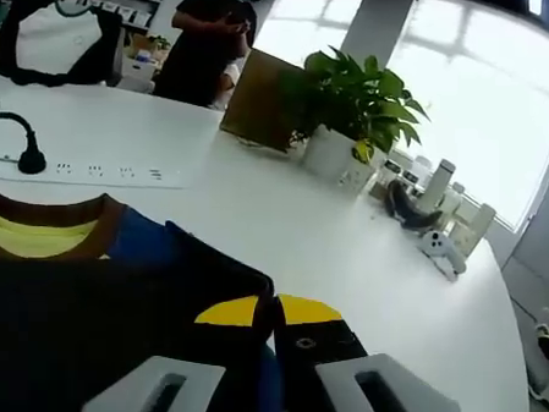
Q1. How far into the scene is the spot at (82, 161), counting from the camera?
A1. The camera is 0.25 m from the spot at (82, 161).

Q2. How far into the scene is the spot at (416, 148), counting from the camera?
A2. The camera is 1.96 m from the spot at (416, 148).

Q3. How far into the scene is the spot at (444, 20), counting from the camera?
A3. The camera is 1.55 m from the spot at (444, 20).

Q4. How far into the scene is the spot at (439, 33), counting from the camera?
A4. The camera is 1.62 m from the spot at (439, 33).

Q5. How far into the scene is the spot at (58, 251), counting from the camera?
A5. The camera is 0.13 m from the spot at (58, 251).

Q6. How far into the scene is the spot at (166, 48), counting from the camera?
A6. The camera is 2.31 m from the spot at (166, 48).

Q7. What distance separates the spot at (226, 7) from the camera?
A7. The camera is 1.09 m from the spot at (226, 7).

